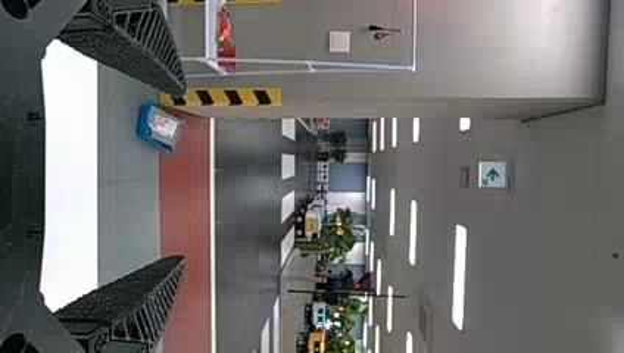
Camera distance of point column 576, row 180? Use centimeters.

204 cm.

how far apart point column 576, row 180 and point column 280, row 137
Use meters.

5.16 m.

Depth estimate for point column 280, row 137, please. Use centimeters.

656 cm.

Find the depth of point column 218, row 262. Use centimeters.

320 cm.

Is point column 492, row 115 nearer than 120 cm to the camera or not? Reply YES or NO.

NO.

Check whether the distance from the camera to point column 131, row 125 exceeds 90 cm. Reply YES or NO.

YES.

